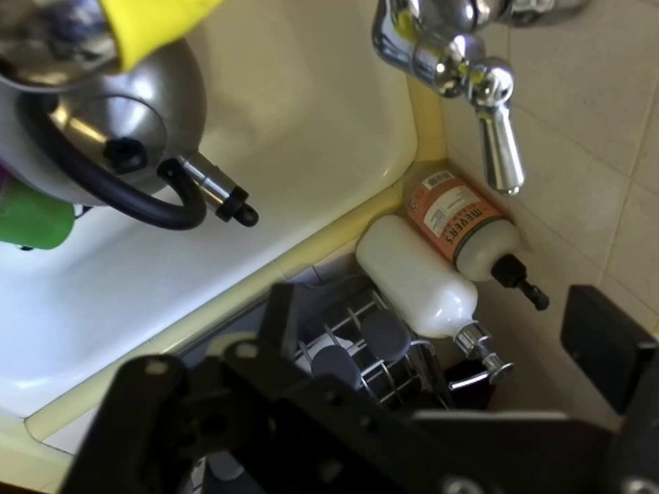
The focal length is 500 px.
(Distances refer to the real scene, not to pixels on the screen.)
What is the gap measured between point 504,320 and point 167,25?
1.834 ft

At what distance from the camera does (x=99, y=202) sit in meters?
0.455

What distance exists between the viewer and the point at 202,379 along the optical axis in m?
0.113

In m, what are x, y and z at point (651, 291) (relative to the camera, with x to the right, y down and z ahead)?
(0.225, 0.031, 0.348)

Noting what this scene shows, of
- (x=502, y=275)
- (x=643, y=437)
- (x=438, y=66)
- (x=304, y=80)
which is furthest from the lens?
(x=304, y=80)

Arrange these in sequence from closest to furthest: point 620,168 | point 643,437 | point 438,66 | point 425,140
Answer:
1. point 643,437
2. point 438,66
3. point 620,168
4. point 425,140

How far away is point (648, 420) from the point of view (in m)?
0.085

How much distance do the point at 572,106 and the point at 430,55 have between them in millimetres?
139

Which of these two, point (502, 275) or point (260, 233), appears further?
point (260, 233)

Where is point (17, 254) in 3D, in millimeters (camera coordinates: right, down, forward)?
(-339, 8, 553)

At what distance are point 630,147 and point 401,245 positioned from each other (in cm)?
25.2

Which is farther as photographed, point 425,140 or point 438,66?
point 425,140

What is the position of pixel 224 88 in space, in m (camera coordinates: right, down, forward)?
(-0.116, -0.174, 0.557)

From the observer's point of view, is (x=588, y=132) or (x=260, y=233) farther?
(x=260, y=233)

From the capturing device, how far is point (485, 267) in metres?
0.466

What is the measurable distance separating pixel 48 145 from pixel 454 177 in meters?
0.357

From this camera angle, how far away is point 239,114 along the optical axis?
58.0 cm

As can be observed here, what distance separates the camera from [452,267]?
1.622ft

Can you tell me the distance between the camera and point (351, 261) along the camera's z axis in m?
0.560

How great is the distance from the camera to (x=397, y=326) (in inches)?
19.83

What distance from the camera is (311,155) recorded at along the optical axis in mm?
571

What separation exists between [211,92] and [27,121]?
0.852ft

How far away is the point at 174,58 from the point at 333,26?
17.0cm
